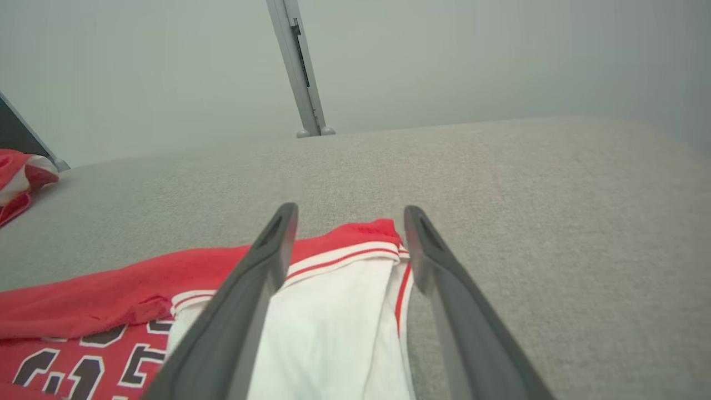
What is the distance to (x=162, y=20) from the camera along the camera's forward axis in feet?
2.026

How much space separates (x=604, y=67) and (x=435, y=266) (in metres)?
0.746

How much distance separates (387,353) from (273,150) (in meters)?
0.329

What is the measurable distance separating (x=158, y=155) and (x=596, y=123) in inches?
26.81

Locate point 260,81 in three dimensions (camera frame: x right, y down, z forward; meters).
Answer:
(-0.236, -0.292, 0.681)

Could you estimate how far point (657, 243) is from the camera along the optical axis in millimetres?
184

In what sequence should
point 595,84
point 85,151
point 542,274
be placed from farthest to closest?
point 85,151 → point 595,84 → point 542,274

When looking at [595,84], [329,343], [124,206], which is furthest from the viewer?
[595,84]

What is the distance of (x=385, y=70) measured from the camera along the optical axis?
0.622 metres

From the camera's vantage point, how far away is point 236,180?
1.113 ft

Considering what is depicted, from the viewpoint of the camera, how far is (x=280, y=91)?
2.265 ft

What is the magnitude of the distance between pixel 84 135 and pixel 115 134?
137 millimetres

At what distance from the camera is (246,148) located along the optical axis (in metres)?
0.431

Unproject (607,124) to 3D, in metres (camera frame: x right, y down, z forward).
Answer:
(0.325, -0.093, 0.335)

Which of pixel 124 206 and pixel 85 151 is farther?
pixel 85 151

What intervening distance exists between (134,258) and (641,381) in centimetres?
38.3

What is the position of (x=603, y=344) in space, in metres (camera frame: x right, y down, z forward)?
(0.139, 0.082, 0.144)

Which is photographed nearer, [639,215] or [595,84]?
[639,215]

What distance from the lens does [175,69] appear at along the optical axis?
2.258 ft

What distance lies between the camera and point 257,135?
0.774 m

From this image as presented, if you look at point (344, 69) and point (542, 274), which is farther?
point (344, 69)

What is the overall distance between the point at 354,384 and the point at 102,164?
0.630 m

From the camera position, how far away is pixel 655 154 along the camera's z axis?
0.269 m
